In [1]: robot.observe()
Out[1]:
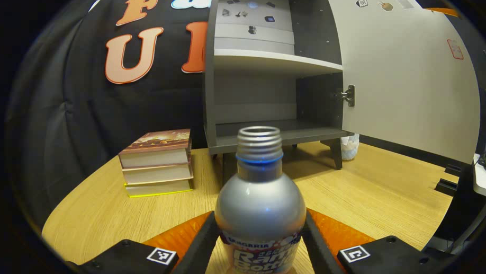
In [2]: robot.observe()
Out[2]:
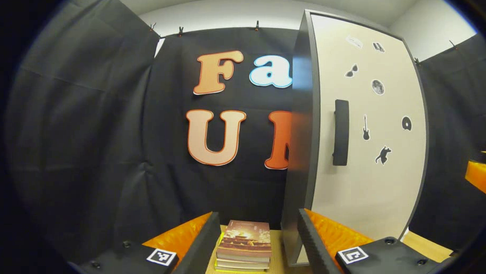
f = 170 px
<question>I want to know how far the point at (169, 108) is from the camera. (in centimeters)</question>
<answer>about 87.8 centimeters</answer>
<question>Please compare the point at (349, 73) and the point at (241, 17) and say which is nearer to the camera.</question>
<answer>the point at (349, 73)</answer>
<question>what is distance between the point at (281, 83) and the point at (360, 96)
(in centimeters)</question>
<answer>about 55.9 centimeters</answer>
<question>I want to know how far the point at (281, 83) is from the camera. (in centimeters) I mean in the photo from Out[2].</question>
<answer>about 83.3 centimeters</answer>
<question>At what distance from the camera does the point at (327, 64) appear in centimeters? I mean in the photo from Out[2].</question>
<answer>about 33.6 centimeters</answer>
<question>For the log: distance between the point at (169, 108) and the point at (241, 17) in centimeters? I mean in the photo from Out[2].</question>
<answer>about 88.8 centimeters</answer>
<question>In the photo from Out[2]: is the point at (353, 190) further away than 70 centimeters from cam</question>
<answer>no</answer>
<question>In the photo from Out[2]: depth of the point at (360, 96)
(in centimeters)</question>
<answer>about 31.9 centimeters</answer>
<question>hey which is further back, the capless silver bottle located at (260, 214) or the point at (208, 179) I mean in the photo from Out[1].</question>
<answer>the point at (208, 179)</answer>
